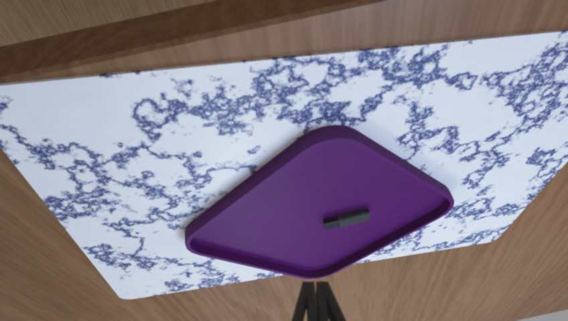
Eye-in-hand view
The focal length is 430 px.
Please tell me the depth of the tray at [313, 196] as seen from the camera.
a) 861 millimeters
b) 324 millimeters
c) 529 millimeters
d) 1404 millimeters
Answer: b
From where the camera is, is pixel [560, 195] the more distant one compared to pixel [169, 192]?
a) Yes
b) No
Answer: a
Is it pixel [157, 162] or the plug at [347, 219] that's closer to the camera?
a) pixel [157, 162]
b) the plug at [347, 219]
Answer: a
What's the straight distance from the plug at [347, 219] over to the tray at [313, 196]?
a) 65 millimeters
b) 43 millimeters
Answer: b
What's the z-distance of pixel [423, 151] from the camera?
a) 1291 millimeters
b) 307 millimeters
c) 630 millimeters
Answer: b
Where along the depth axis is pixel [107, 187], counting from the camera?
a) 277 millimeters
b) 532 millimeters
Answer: a
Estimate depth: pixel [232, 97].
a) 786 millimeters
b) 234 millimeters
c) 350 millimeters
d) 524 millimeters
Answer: b
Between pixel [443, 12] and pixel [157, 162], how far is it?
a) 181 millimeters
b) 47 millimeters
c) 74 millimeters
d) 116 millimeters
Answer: a
